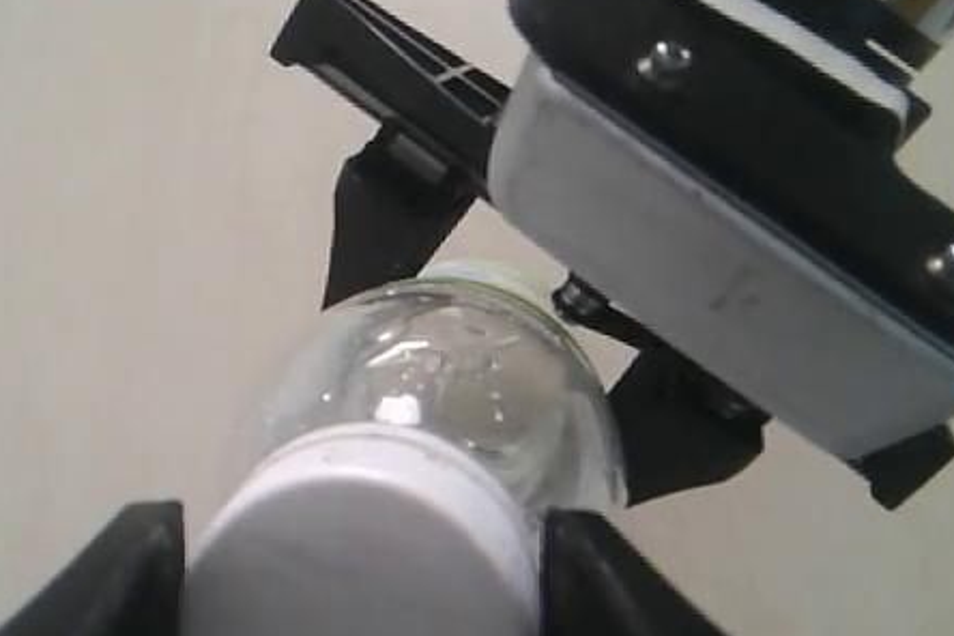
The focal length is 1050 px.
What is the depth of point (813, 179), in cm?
14.2
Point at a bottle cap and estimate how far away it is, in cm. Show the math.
Position in the image: (362, 585)
Opposite edges: (181, 622), (536, 622)
Size in the image = 536 - 181 = 355 px
Real size ≈ 3.5 cm
Distance = focal length · real size / size in the image = 1050 · 3.5 / 355 = 10.4 cm
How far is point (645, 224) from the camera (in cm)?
14.6
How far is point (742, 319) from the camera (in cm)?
14.8
